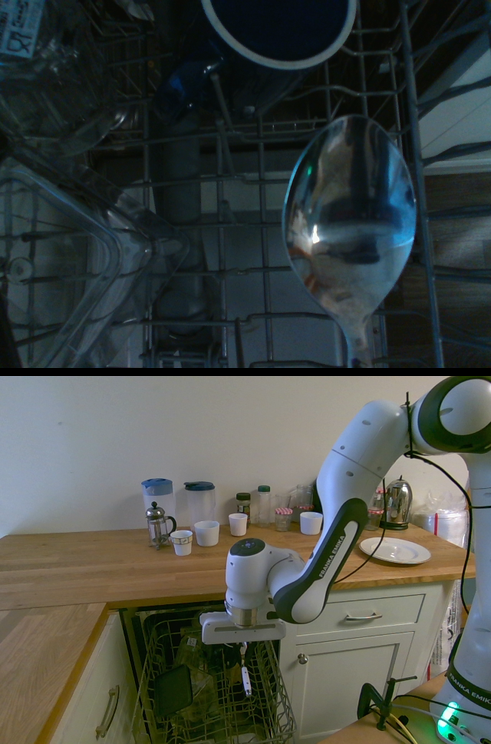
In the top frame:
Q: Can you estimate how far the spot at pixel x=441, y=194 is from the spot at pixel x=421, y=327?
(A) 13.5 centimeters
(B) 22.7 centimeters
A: (B) 22.7 centimeters
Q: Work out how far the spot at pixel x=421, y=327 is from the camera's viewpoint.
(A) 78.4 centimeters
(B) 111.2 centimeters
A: (A) 78.4 centimeters
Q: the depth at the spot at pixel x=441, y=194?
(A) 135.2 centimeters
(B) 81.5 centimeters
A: (B) 81.5 centimeters
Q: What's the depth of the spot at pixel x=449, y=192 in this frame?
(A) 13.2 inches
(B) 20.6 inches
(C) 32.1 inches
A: (C) 32.1 inches
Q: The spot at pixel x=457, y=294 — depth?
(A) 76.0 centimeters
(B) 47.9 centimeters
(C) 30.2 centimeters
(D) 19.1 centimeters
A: (A) 76.0 centimeters
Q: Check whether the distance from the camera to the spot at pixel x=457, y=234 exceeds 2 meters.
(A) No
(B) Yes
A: (A) No
